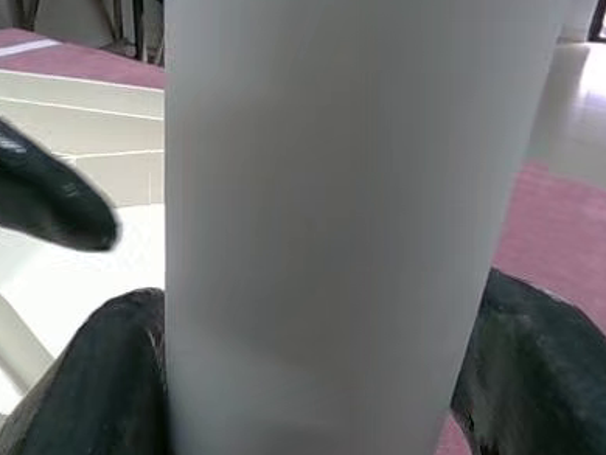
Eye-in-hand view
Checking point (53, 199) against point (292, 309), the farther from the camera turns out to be point (53, 199).
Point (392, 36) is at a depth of 5.4 cm.
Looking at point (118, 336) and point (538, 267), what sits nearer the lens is point (118, 336).
